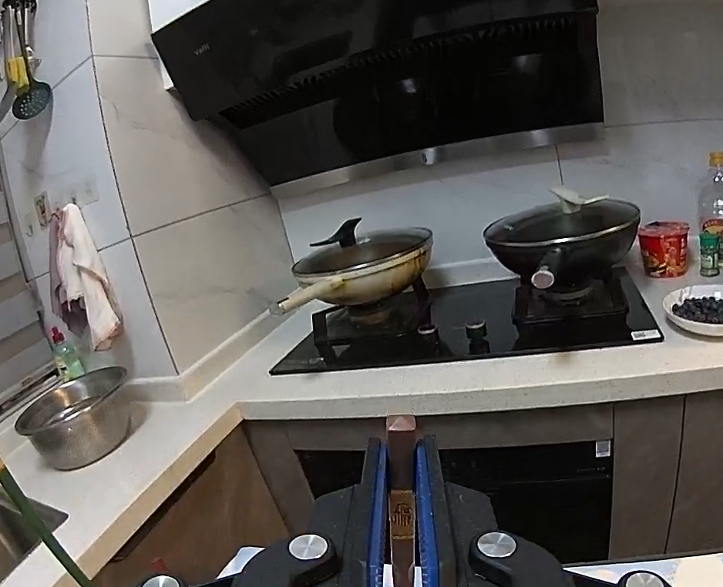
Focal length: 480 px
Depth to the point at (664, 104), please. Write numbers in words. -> ninety-four centimetres
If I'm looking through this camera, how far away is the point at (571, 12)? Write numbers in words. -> sixty-nine centimetres
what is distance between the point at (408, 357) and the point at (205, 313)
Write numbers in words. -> forty-eight centimetres
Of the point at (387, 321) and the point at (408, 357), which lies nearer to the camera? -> the point at (408, 357)
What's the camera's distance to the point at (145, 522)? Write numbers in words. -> sixty-four centimetres
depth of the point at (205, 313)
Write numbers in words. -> one hundred five centimetres
